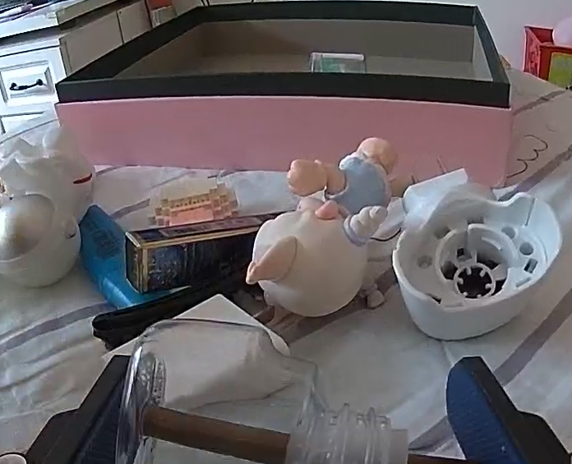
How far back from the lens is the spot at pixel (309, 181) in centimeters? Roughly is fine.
Roughly 19 cm.
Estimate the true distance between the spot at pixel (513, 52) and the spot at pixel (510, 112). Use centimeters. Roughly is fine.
Roughly 131 cm.
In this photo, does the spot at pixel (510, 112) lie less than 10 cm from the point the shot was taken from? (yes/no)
No.
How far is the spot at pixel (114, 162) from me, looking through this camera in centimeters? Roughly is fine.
Roughly 32 cm.
